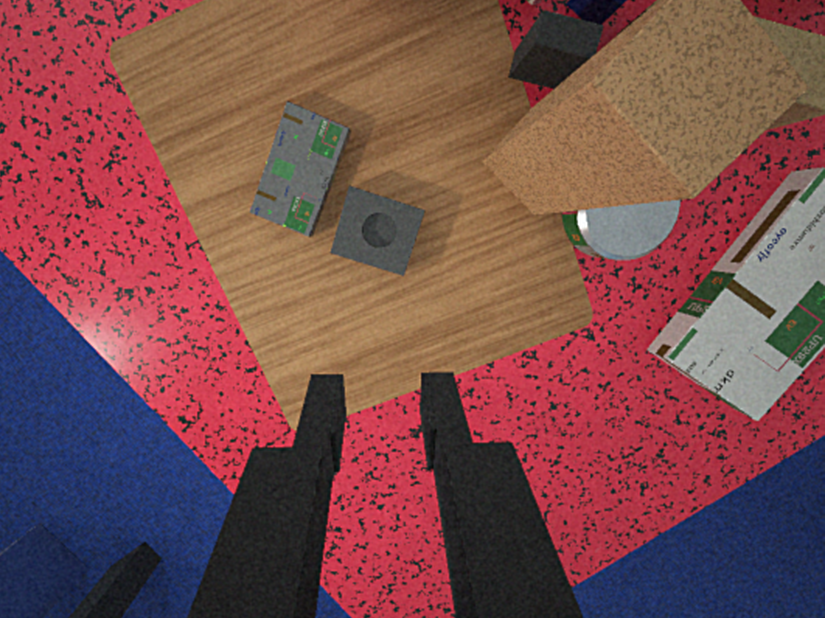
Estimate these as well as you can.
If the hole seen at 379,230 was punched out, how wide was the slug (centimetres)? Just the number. 3.0
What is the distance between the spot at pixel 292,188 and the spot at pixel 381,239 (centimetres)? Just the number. 8.8
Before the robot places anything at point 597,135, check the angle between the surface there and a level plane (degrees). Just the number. 90
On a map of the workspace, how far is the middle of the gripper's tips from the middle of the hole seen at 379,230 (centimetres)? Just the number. 6.2
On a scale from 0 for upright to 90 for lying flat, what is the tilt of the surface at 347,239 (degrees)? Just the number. 90
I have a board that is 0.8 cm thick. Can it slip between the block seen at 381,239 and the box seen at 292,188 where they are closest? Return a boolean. True
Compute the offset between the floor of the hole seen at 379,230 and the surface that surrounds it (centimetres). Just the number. 0.7
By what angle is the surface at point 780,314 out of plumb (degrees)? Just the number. 90
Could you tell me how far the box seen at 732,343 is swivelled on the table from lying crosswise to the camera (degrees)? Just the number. 56
